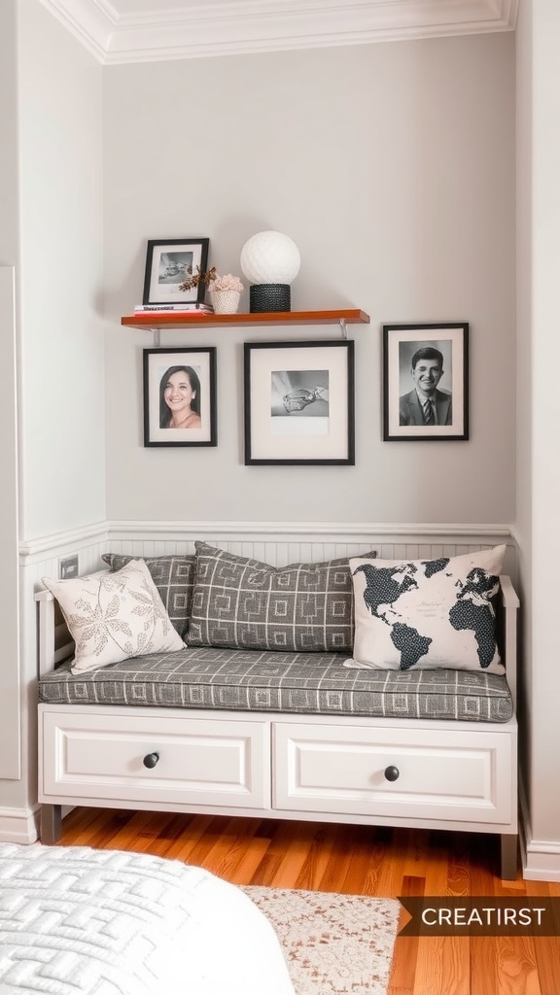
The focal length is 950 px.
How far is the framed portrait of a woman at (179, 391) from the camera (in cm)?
366.2
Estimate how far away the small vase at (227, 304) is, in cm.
342.2
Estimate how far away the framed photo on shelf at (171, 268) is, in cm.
360.7
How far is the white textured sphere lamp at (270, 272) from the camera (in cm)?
338.1
